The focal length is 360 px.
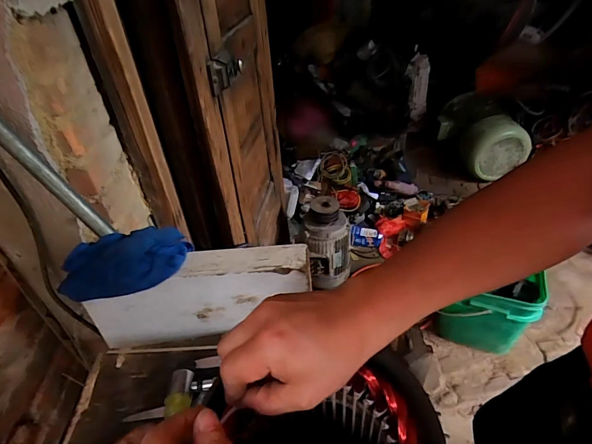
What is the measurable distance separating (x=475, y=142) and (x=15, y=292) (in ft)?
5.197

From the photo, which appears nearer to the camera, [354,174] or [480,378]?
[480,378]

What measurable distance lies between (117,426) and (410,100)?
163.2 centimetres

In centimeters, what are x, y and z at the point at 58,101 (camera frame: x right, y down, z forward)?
(-31.1, -15.8, 47.2)

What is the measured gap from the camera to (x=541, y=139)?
1.422 metres

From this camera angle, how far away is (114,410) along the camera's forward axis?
1.565 feet

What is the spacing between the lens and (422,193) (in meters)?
1.594

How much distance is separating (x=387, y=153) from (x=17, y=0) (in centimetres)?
143.6

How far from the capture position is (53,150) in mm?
497

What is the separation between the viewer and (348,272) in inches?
57.09

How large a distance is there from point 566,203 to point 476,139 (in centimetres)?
137.4

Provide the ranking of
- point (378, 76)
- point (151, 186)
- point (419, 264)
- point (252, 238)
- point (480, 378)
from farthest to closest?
point (378, 76) → point (480, 378) → point (252, 238) → point (151, 186) → point (419, 264)

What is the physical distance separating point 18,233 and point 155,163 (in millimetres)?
247

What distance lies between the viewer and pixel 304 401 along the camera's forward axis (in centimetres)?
24.6

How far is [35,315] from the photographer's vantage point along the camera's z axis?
24.10 inches

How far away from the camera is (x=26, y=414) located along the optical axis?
585 millimetres

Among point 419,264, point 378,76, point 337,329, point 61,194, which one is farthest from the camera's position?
point 378,76

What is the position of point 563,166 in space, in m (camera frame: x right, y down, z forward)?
(0.210, -0.044, 0.283)

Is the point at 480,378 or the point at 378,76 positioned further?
the point at 378,76

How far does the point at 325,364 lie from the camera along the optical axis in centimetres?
24.0

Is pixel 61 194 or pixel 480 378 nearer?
pixel 61 194

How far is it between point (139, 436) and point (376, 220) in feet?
4.762

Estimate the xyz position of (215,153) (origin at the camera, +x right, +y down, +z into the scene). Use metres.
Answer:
(-0.171, -0.145, 0.762)
